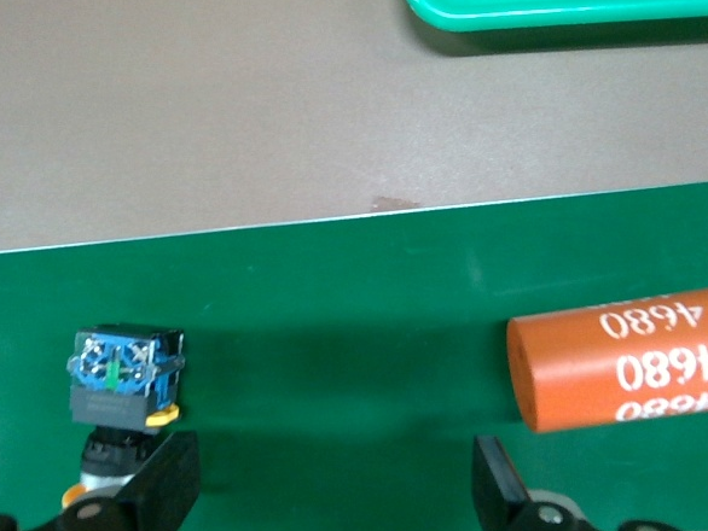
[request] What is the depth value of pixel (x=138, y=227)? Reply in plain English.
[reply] The camera is separated from pixel (x=138, y=227) by 290 mm.
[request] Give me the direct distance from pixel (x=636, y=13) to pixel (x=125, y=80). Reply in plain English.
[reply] distance from pixel (x=636, y=13) to pixel (x=125, y=80) is roughly 285 mm
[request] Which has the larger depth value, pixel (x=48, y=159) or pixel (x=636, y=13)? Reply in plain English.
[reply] In this photo, of pixel (x=48, y=159) and pixel (x=636, y=13), the more distant one is pixel (x=48, y=159).
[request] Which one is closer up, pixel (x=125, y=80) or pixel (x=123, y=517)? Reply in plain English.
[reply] Of pixel (x=125, y=80) and pixel (x=123, y=517), the lower depth value goes to pixel (x=123, y=517).
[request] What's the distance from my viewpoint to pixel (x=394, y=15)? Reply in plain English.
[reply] Pixel (x=394, y=15) lies at roughly 267 mm from the camera.
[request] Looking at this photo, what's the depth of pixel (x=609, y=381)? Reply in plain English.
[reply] The estimated depth of pixel (x=609, y=381) from the camera is 154 mm.
